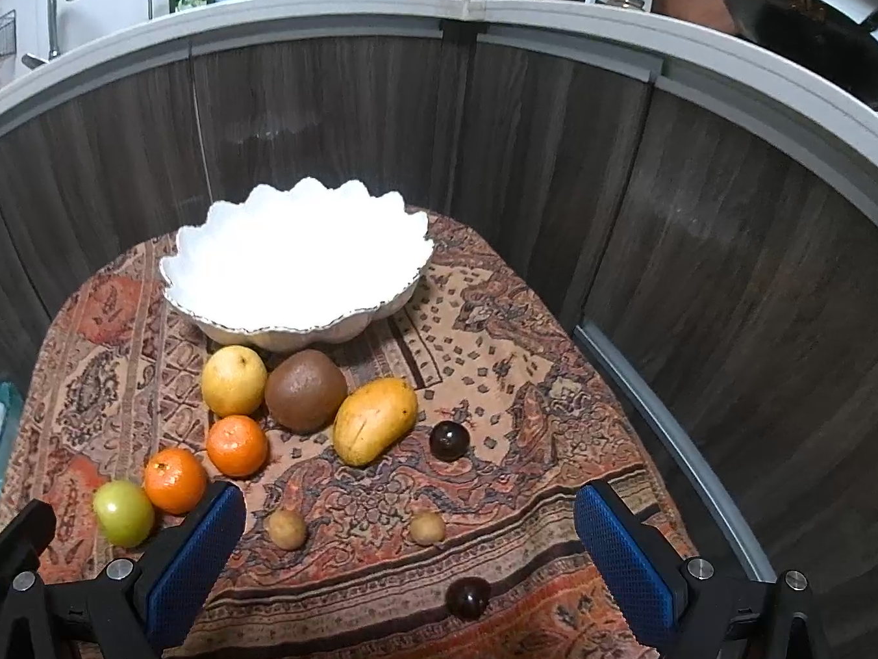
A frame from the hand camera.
Is more or less of the white scalloped bowl near (282,271) found on the photo's right half than on its left half?
=> less
If your gaze crosses the photo side to side and lands on the dark round fruit near (448,441) earlier than the small tan round fruit near (286,526), which edge is it heading toward, left or right?
=> left
